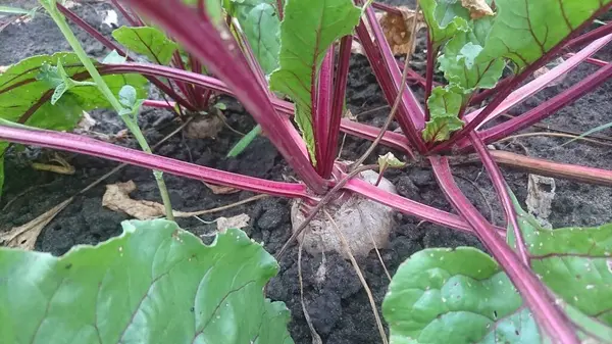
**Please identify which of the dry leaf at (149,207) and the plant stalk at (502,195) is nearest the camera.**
the plant stalk

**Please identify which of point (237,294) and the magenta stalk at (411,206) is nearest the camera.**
point (237,294)

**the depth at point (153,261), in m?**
0.398 m

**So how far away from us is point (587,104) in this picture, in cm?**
65.1 cm

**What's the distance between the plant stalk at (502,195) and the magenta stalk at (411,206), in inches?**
2.3 in

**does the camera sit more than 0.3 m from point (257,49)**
yes

